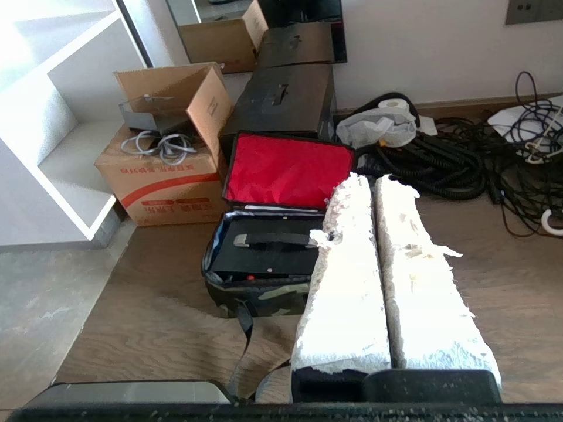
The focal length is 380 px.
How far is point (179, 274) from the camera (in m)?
0.96
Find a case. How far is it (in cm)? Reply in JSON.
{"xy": [286, 173], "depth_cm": 88.9}
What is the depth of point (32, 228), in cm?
90.9
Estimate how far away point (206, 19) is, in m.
1.13
